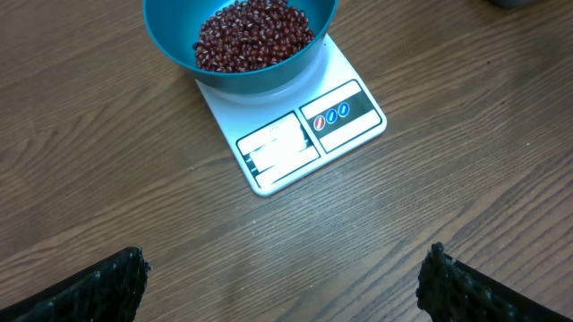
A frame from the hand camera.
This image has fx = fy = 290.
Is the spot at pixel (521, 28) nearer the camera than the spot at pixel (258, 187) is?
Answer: no
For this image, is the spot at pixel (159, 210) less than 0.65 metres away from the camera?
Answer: yes
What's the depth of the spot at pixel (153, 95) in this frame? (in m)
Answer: The camera is 0.340 metres from the spot at pixel (153, 95).
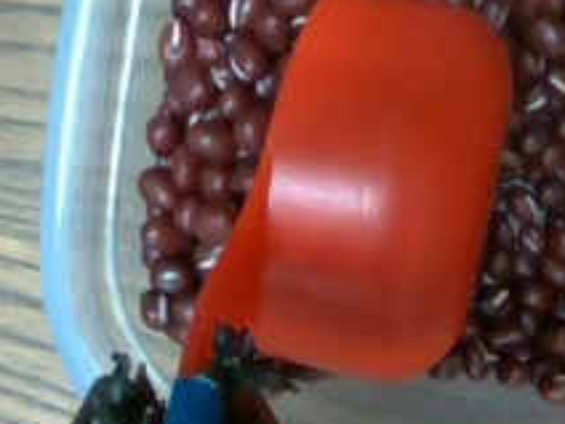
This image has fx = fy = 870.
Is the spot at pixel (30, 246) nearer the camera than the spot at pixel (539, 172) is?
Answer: no
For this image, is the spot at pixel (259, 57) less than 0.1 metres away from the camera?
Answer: no
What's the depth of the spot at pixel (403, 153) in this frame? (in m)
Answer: The camera is 0.126 metres from the spot at pixel (403, 153).
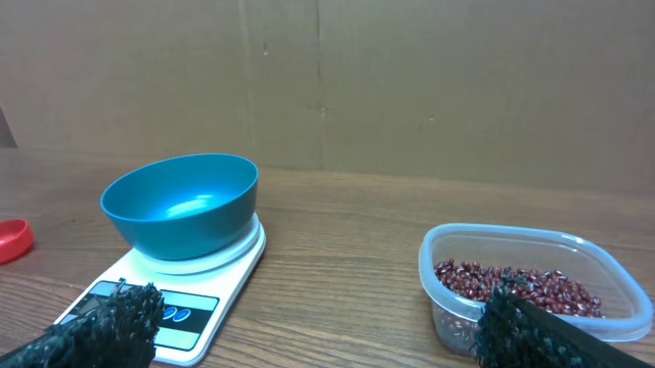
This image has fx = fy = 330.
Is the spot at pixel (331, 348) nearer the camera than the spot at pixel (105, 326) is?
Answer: no
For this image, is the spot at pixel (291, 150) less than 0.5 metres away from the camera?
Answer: no
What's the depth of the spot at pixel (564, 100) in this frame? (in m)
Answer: The camera is 0.501 metres from the spot at pixel (564, 100).
